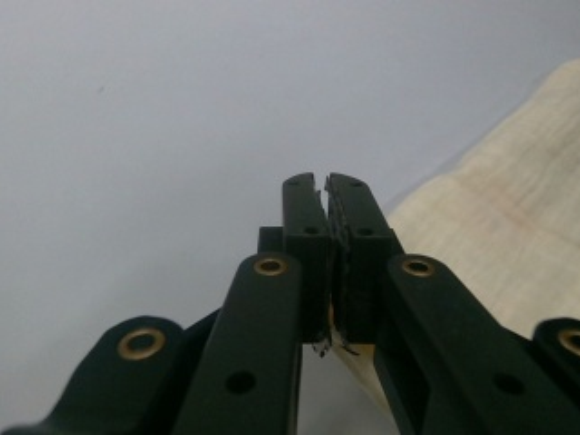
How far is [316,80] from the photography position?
22.5 centimetres

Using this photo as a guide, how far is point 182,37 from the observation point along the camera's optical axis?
24.1 centimetres

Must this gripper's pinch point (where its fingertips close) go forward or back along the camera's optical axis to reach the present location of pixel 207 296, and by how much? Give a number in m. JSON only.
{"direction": "forward", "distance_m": 0.030}

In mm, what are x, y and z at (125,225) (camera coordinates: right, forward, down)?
(-66, 158, 3)

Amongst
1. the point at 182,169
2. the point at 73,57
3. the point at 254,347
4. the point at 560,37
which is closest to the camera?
the point at 254,347

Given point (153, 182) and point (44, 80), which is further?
point (44, 80)

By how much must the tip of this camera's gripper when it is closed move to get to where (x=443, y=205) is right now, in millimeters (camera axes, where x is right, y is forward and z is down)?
(57, 62, -12)

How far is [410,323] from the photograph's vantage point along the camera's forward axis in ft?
0.215

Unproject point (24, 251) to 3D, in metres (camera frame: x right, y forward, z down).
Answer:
(-0.100, 0.148, 0.013)

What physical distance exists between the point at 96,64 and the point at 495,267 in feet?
0.744

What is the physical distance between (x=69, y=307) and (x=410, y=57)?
23.1cm

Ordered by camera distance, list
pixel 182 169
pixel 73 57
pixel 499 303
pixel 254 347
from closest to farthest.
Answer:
pixel 254 347 < pixel 499 303 < pixel 182 169 < pixel 73 57

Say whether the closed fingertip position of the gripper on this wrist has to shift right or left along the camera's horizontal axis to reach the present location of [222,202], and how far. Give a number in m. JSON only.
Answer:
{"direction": "left", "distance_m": 0.041}

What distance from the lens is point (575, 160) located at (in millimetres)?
201

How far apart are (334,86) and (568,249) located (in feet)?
0.463

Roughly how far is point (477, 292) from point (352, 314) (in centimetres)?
8.6

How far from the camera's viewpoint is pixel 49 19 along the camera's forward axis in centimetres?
24.2

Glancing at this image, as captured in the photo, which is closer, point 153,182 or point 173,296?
point 173,296

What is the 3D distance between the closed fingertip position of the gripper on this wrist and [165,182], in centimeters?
9.2

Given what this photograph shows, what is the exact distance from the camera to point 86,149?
18.0cm

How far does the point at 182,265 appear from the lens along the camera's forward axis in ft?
0.489

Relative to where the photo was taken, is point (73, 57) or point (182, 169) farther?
point (73, 57)

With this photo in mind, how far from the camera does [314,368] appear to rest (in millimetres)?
129

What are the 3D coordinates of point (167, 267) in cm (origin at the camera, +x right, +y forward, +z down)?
(-4.6, 14.8, 1.9)

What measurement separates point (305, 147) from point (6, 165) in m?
0.134

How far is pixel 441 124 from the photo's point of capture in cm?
21.0

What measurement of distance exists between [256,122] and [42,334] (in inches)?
5.09
